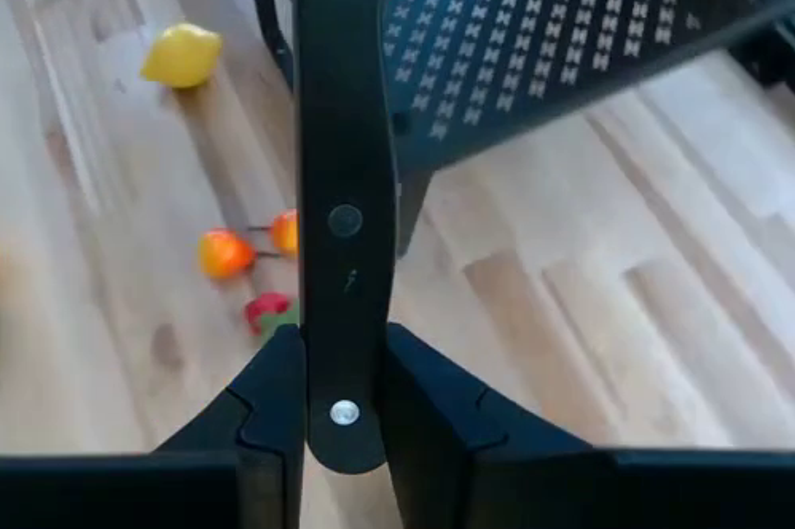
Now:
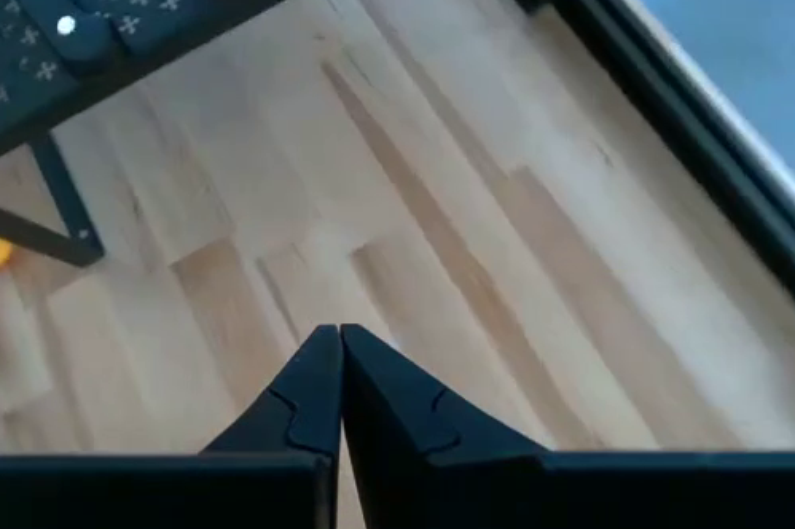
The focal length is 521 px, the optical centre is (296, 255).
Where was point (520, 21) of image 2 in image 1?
[757, 92]
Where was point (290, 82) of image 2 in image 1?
[558, 126]
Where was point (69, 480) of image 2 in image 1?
on the gripper
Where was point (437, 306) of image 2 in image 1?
[706, 325]
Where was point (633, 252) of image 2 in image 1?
out of view
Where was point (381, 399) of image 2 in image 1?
on the gripper
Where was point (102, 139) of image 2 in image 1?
hidden
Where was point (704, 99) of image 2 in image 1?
out of view
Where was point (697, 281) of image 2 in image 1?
out of view
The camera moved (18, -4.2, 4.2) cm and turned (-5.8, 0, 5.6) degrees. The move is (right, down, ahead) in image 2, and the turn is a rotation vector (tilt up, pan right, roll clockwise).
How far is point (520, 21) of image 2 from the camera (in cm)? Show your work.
Match in image 1: (757, 92)
Lens distortion: small
Corrected for the turn = (757, 92) rotated by (5.8, 0, -5.6) degrees = (755, -15)
Disparity in x = 755 - 520 = 235 px
Pixels from centre = 755 - 296 = 459 px
Depth = (focal length * move right - pixels from centre * move ahead) / disparity = (521 * 18 - 459 * 4.2) / 235 = (9378 - 1927.8) / 235 = 7450.2 / 235 = 31.7 cm
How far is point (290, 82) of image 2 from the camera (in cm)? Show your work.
Match in image 1: (558, 126)
Lens distortion: small
Corrected for the turn = (558, 126) rotated by (5.8, 0, -5.6) degrees = (550, 42)
Disparity in x = 550 - 290 = 260 px
Pixels from centre = 550 - 296 = 254 px
Depth = (focal length * move right - pixels from centre * move ahead) / disparity = (521 * 18 - 254 * 4.2) / 260 = (9378 - 1066.8) / 260 = 8311.2 / 260 = 32.0 cm
